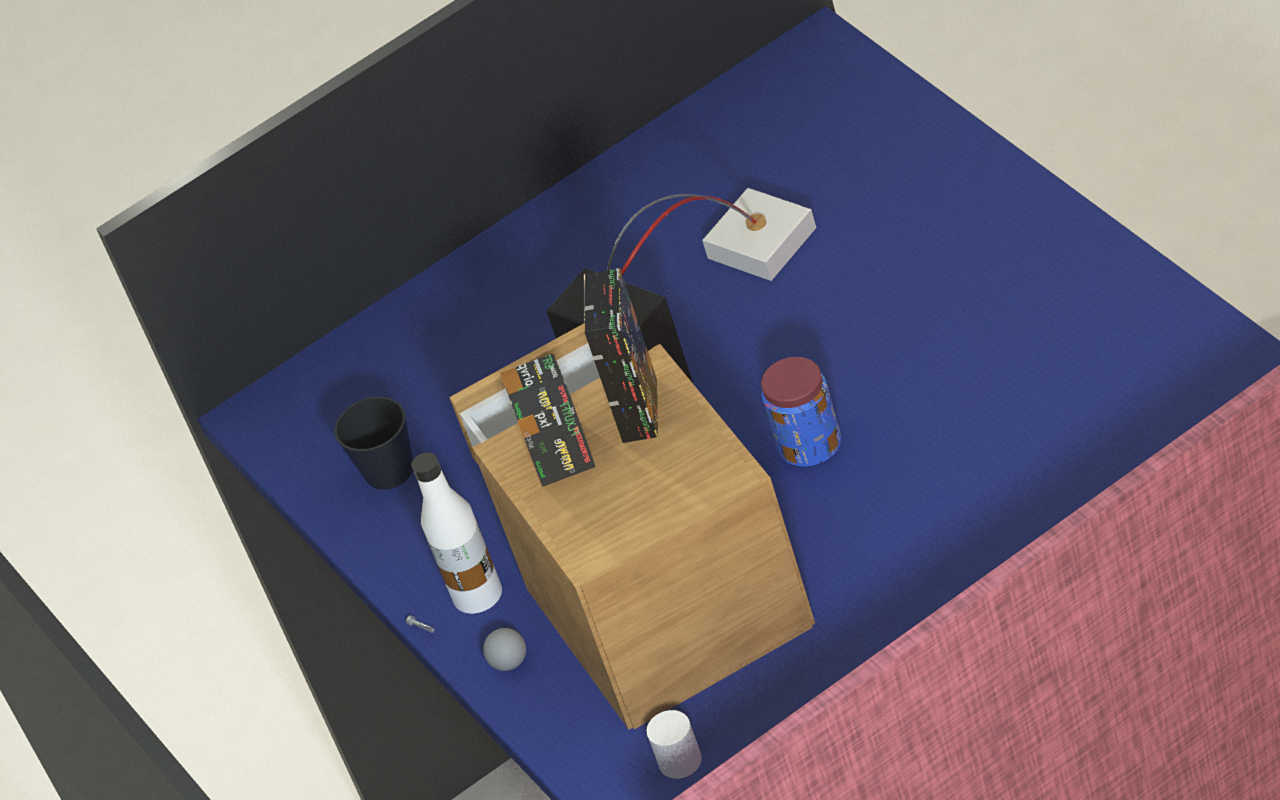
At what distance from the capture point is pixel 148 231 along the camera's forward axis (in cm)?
460.3

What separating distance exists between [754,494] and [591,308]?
267 mm

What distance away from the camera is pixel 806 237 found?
4.768 metres

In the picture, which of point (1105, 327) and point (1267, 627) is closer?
point (1267, 627)

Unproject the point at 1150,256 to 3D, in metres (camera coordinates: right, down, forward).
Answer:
(0.611, -0.172, 4.616)

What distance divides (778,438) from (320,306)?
2.209ft

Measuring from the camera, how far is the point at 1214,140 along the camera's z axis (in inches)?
236.59

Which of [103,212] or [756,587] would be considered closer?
[756,587]

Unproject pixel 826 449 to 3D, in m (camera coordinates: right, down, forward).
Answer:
(0.217, 0.058, 4.493)

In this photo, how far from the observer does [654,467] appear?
422.0 centimetres

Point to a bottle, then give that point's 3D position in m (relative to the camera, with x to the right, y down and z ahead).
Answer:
(455, 540), at (-0.210, 0.160, 4.385)

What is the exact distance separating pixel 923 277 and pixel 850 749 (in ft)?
2.955

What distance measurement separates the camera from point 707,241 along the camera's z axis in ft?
15.615

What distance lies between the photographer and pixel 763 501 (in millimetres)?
4181

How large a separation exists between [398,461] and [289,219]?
1.127 ft

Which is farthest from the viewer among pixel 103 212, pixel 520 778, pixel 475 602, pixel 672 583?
pixel 103 212

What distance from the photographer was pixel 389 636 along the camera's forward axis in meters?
5.209

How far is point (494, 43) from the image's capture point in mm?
4764
